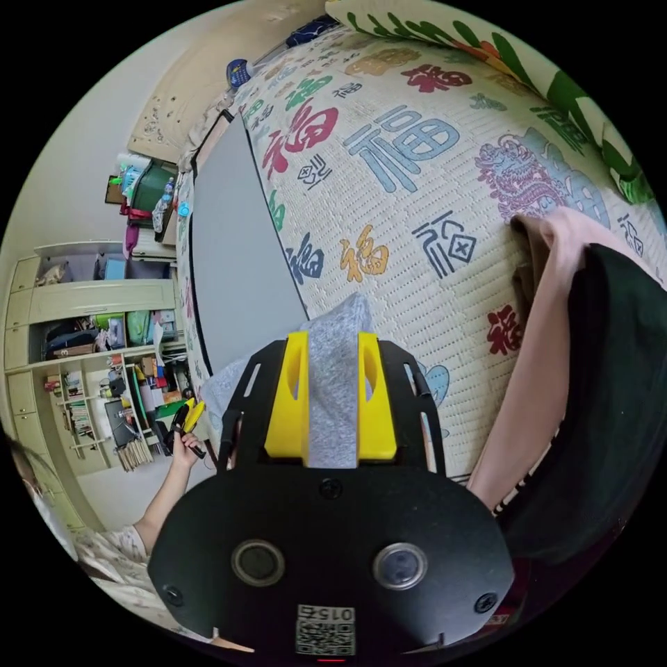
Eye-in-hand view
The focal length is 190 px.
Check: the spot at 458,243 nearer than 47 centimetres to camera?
Yes.
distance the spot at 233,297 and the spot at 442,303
475 millimetres.
